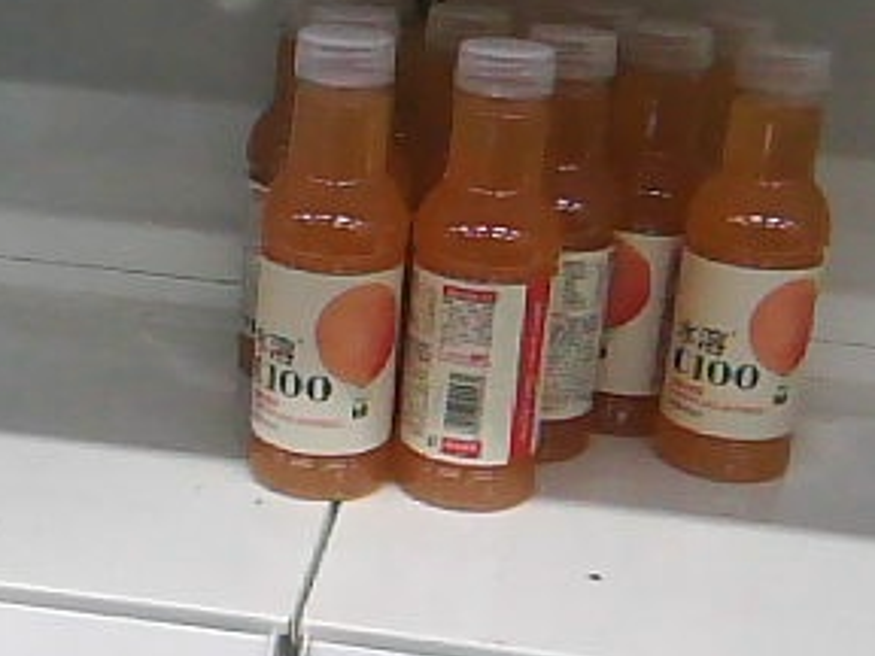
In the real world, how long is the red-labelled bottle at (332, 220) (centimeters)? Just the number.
19.9

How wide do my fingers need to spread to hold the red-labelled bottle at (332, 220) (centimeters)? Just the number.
5.8

